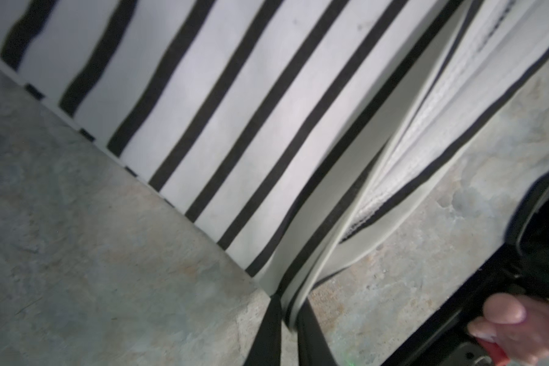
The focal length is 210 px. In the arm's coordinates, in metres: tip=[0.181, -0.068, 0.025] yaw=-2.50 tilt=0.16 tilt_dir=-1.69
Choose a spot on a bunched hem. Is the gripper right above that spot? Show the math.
Bunched hem: pixel (293, 298)
Spot straight below the gripper: (287, 306)
Offset right in the image ≈ 0.002 m
Offset up in the image ≈ 0.006 m
Image right, in the arm's axes = (cos(yaw), sin(yaw)) = (cos(-2.50), sin(-2.50)) = (-0.801, -0.598)
Image up, in the arm's axes = (-sin(yaw), cos(yaw)) = (0.598, -0.801)
Move = offset right × image right + offset up × image up = 0.002 × (-0.801, -0.598) + 0.006 × (0.598, -0.801) = (0.002, -0.006) m
Goal = tip + move = (0.181, -0.068) + (0.002, -0.006) = (0.183, -0.074) m
Distance to move = √(0.002² + (-0.006)²) = 0.006 m
Lined up (within 0.02 m)? 0.006 < 0.02, so yes
